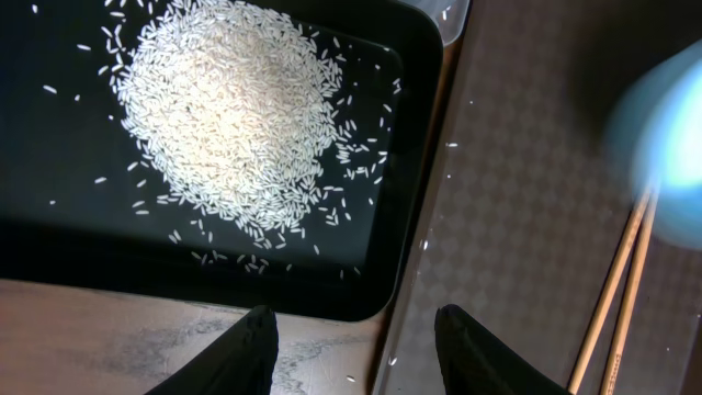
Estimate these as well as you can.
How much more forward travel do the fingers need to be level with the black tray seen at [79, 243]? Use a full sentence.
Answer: Ignoring sideways offset, the black tray seen at [79, 243] is ahead of the fingertips along the gripper's pointing direction by 10.8cm.
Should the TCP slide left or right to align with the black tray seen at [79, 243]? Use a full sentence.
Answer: In this image, the black tray seen at [79, 243] sits on the gripper's left.
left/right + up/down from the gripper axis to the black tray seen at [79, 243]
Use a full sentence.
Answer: The in-plane displacement from the gripper axis to the black tray seen at [79, 243] amounts to 16.5cm to the left and 4.6cm down.
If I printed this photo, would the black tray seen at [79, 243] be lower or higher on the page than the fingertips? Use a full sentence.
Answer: In the photo, the black tray seen at [79, 243] appears higher than the fingertips.
